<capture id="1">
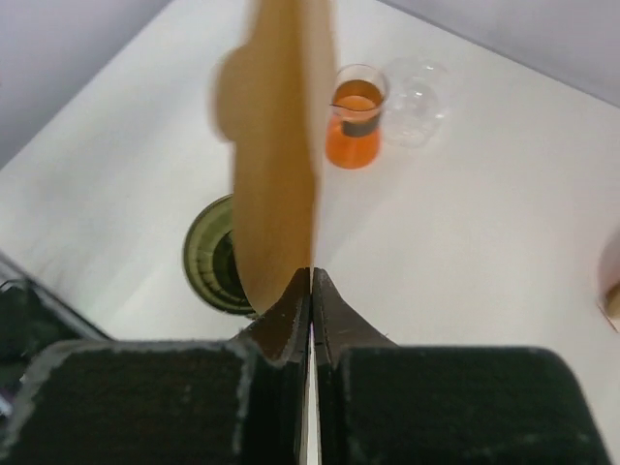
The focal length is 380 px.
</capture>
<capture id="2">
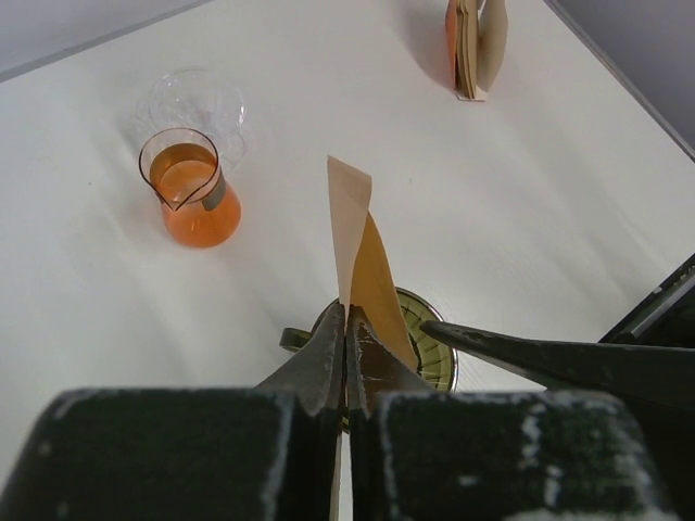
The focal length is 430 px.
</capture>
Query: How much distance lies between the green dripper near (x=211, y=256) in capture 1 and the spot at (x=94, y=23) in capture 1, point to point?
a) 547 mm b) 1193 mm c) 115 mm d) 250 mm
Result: a) 547 mm
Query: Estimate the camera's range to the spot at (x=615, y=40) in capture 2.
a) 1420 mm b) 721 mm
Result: b) 721 mm
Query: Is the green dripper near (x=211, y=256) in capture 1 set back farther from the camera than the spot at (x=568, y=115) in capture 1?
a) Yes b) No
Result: b) No
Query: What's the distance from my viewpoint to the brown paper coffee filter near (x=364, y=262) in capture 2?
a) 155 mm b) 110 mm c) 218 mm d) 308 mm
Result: a) 155 mm
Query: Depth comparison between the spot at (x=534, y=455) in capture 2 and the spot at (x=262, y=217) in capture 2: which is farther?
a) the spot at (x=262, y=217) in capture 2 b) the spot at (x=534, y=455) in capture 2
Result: a) the spot at (x=262, y=217) in capture 2
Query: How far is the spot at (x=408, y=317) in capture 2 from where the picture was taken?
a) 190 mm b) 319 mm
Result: b) 319 mm
